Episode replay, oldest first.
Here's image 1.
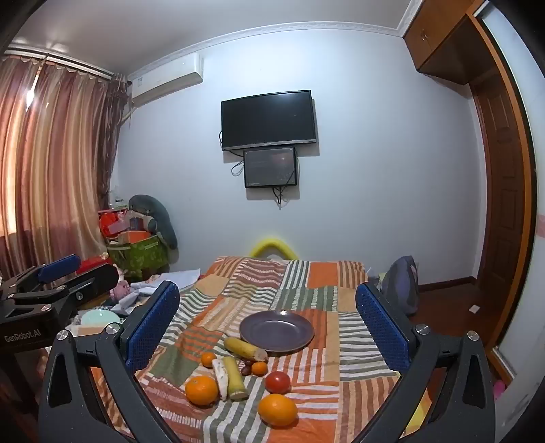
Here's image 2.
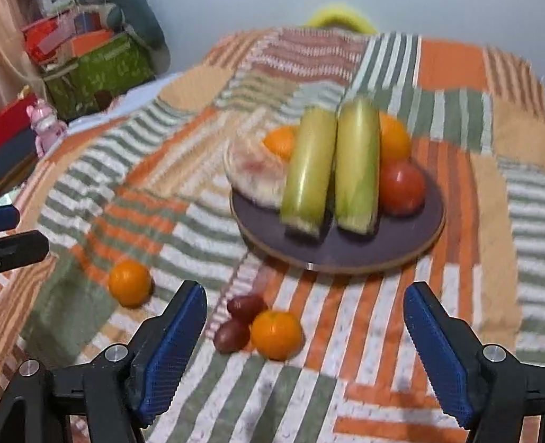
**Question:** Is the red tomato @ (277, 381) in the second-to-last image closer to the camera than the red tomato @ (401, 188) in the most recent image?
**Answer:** No

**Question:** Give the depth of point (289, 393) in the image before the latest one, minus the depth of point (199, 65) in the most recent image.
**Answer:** -23.1 cm

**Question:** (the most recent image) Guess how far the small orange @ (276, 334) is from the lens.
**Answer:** Roughly 19.9 cm

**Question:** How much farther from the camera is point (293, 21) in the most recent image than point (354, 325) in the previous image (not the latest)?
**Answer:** 70.8 cm

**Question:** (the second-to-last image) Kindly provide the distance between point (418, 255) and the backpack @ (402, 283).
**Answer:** Roughly 39.5 cm

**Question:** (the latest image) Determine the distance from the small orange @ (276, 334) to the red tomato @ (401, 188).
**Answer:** Roughly 15.3 cm

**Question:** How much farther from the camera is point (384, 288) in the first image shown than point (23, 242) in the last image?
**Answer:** 123.2 cm

